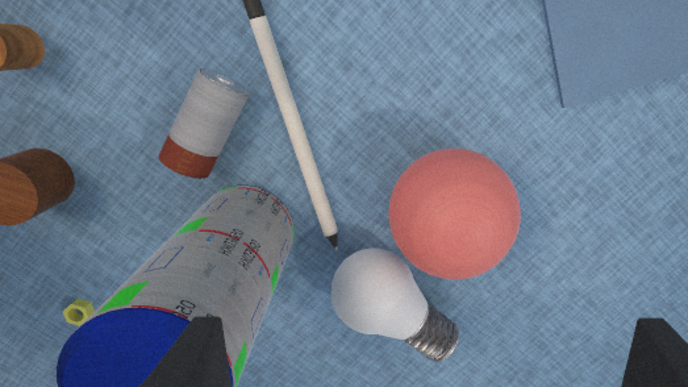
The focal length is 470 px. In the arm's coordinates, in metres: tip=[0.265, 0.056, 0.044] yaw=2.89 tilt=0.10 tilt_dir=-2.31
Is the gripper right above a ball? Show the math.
Ball: at (454, 213)
Where the gripper would land: (404, 217)
Error right in the picture ≈ 0.021 m
Error up in the picture ≈ 0.005 m
Picture right, in the arm's axes = (cos(yaw), sin(yaw)) = (cos(2.89), sin(2.89)) = (-0.969, 0.249)
Picture up, in the arm's axes = (-sin(yaw), cos(yaw)) = (-0.249, -0.969)
Move = error right × picture right + error up × picture up = 0.021 × (-0.969, 0.249) + 0.005 × (-0.249, -0.969) = (-0.022, 0.000) m
Target = tip + move = (0.265, 0.056) + (-0.022, 0.000) = (0.243, 0.056) m
Length of the move = √((-0.022)² + 0.000²) = 0.022 m
Lined up (within 0.02 m)? 0.022 ≥ 0.02, so no
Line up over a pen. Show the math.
Pen: at (288, 111)
Where the gripper would land: (404, 217)
Error right in the picture ≈ -0.058 m
Error up in the picture ≈ 0.043 m
Picture right, in the arm's axes = (cos(yaw), sin(yaw)) = (cos(2.89), sin(2.89)) = (-0.969, 0.249)
Picture up, in the arm's axes = (-sin(yaw), cos(yaw)) = (-0.249, -0.969)
Move = error right × picture right + error up × picture up = -0.058 × (-0.969, 0.249) + 0.043 × (-0.249, -0.969) = (0.045, -0.056) m
Target = tip + move = (0.265, 0.056) + (0.045, -0.056) = (0.310, 0.000) m
Length of the move = √(0.045² + (-0.056)²) = 0.072 m
Lined up already (within 0.02 m)? 0.072 ≥ 0.02, so no
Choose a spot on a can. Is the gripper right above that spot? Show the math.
Can: at (178, 288)
Where the gripper would land: (404, 217)
Error right in the picture ≈ -0.078 m
Error up in the picture ≈ -0.001 m
Picture right, in the arm's axes = (cos(yaw), sin(yaw)) = (cos(2.89), sin(2.89)) = (-0.969, 0.249)
Picture up, in the arm's axes = (-sin(yaw), cos(yaw)) = (-0.249, -0.969)
Move = error right × picture right + error up × picture up = -0.078 × (-0.969, 0.249) + (-0.001) × (-0.249, -0.969) = (0.076, -0.018) m
Target = tip + move = (0.265, 0.056) + (0.076, -0.018) = (0.341, 0.038) m
Length of the move = √(0.076² + (-0.018)²) = 0.078 m
Lined up (within 0.02 m)? 0.078 ≥ 0.02, so no
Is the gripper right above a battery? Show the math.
Battery: at (203, 124)
Where the gripper would land: (404, 217)
Error right in the picture ≈ -0.097 m
Error up in the picture ≈ 0.038 m
Picture right, in the arm's axes = (cos(yaw), sin(yaw)) = (cos(2.89), sin(2.89)) = (-0.969, 0.249)
Picture up, in the arm's axes = (-sin(yaw), cos(yaw)) = (-0.249, -0.969)
Move = error right × picture right + error up × picture up = -0.097 × (-0.969, 0.249) + 0.038 × (-0.249, -0.969) = (0.085, -0.061) m
Target = tip + move = (0.265, 0.056) + (0.085, -0.061) = (0.350, -0.005) m
Length of the move = √(0.085² + (-0.061)²) = 0.105 m
Lined up (within 0.02 m)? 0.105 ≥ 0.02, so no
